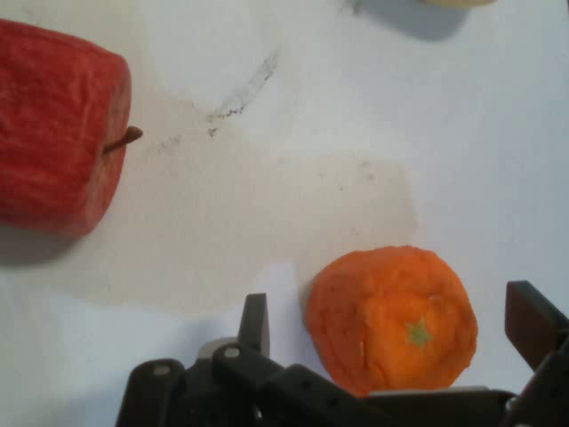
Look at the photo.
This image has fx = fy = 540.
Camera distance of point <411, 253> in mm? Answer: 201 mm.
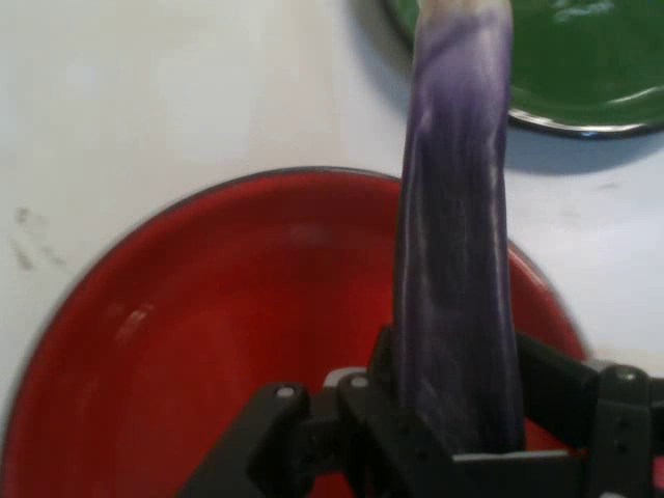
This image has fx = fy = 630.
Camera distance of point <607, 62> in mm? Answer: 333 mm.
